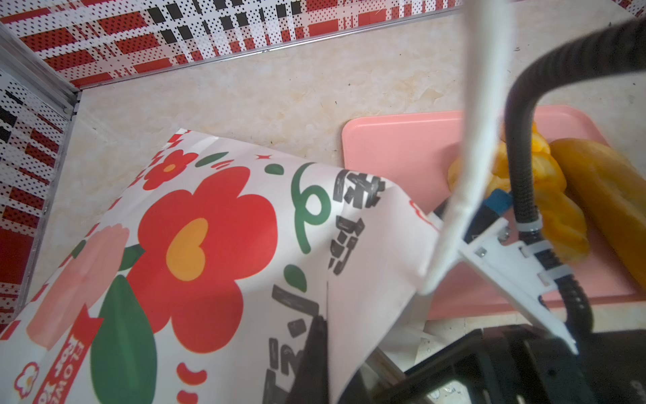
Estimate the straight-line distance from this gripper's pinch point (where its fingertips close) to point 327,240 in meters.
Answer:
0.043

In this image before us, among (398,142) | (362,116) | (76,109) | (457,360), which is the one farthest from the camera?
(76,109)

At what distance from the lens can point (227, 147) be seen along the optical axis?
0.210 m

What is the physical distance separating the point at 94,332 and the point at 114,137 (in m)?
0.358

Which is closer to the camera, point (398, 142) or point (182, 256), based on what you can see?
point (182, 256)

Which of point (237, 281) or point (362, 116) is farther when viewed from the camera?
point (362, 116)

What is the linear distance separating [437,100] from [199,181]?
15.01 inches

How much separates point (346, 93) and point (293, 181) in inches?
11.83

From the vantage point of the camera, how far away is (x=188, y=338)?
114 mm

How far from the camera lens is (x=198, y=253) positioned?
134 millimetres

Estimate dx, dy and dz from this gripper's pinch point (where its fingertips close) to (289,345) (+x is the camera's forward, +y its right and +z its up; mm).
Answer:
(9, -17, -11)

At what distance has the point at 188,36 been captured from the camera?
0.438 m

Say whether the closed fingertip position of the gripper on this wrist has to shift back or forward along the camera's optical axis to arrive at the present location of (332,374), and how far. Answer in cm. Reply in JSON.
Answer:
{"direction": "back", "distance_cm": 3.0}

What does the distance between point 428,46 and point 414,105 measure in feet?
0.525

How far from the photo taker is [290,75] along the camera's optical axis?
41.8 centimetres

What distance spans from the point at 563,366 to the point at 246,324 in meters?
0.131

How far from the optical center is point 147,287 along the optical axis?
0.131m

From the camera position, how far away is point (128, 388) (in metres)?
0.112

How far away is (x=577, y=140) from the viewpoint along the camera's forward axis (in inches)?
11.57

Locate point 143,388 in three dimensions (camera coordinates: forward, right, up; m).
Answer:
(0.111, -0.091, -0.087)

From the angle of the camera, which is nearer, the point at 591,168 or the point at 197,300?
the point at 197,300

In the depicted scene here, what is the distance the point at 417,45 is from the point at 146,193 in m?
0.507

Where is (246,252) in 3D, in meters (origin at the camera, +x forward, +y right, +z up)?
(0.127, -0.046, -0.028)

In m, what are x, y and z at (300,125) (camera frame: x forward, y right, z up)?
(0.366, -0.043, 0.112)

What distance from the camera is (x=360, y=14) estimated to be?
506 mm

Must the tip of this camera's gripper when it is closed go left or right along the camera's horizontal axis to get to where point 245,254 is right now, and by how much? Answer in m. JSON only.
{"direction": "left", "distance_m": 0.045}

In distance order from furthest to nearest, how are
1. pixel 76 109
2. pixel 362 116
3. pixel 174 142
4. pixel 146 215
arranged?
pixel 76 109
pixel 362 116
pixel 174 142
pixel 146 215
